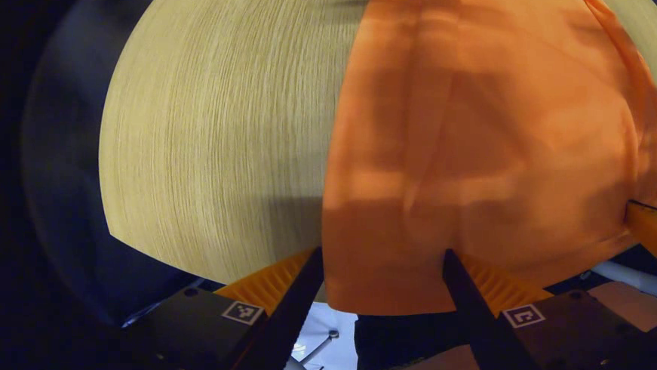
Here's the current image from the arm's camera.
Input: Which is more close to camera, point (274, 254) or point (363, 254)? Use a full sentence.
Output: Between point (274, 254) and point (363, 254), the one that comes first in depth is point (363, 254).
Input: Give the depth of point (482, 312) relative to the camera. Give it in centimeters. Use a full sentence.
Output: The range from the camera to point (482, 312) is 7.5 centimetres.
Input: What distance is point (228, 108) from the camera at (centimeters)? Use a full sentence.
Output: The distance from the camera to point (228, 108) comes out to 16.6 centimetres.
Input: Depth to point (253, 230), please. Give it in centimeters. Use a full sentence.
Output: Point (253, 230) is at a depth of 18.0 centimetres.
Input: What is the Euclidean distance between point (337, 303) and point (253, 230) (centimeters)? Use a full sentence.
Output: The distance from point (337, 303) to point (253, 230) is 8.7 centimetres.
